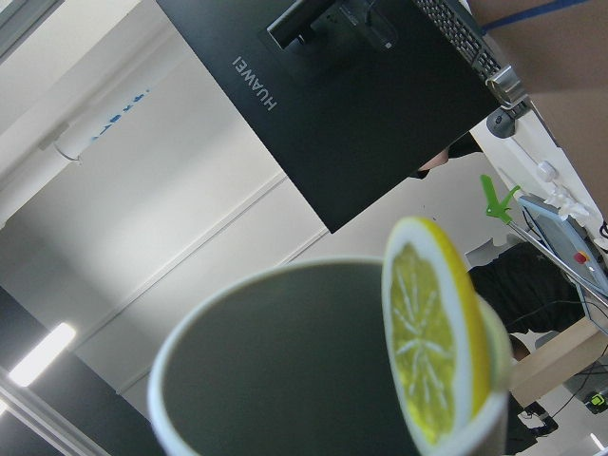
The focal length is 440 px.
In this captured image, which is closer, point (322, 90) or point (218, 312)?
point (218, 312)

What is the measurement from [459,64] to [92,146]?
2.458 meters

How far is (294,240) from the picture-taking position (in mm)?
2723

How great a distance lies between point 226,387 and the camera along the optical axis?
133 millimetres

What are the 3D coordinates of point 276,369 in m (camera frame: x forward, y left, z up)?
(0.146, 0.009, -0.048)

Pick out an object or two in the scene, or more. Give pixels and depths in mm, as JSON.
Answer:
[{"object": "yellow lemon slice", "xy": [436, 347], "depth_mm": 125}]

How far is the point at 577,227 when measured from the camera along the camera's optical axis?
1064 mm

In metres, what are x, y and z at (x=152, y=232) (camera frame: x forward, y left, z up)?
(2.717, 0.944, -0.036)

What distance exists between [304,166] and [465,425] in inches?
23.64

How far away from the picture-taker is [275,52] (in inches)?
27.72

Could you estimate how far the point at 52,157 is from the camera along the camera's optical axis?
226.2cm

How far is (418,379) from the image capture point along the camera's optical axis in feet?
0.434

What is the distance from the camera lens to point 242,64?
2.341ft

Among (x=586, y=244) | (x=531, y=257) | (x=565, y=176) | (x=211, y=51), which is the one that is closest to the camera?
(x=211, y=51)

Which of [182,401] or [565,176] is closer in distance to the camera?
[182,401]

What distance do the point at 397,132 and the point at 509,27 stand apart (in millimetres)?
198

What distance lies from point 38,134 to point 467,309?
8.332 feet

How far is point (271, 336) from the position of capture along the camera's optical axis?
5.64 inches
